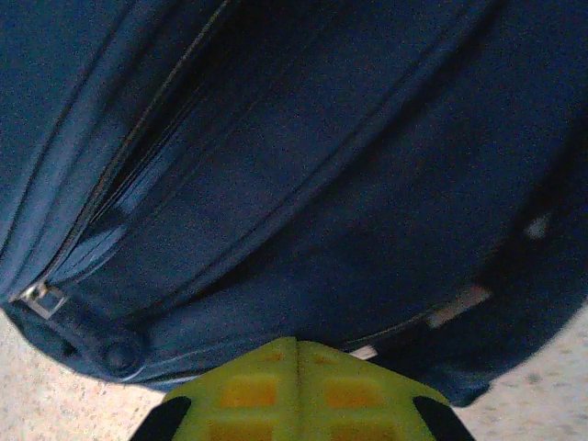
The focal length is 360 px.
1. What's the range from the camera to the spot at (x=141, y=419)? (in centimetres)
Roughly 21.0cm
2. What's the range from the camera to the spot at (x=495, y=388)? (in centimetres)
Roughly 13.5cm
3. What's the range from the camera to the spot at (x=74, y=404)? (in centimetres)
Roughly 23.1cm
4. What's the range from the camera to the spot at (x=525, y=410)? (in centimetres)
Roughly 13.3cm
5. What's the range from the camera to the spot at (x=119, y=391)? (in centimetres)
Roughly 21.4cm
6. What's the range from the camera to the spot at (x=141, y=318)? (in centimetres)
Roughly 11.0cm
